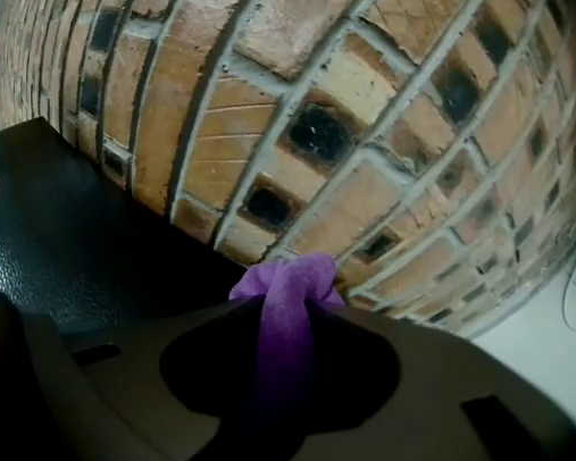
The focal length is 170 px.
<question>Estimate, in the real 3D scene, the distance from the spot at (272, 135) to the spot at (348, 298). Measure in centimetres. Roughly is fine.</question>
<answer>22 cm</answer>
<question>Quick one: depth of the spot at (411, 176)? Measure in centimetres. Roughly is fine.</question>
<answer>12 cm</answer>
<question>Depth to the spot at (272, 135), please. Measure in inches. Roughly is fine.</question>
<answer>4 in</answer>
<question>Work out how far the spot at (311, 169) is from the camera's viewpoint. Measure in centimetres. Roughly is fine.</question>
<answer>12 cm</answer>
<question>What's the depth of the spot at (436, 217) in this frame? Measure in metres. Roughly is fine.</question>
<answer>0.13 m</answer>
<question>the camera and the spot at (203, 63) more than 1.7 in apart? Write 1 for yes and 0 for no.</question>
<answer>1</answer>
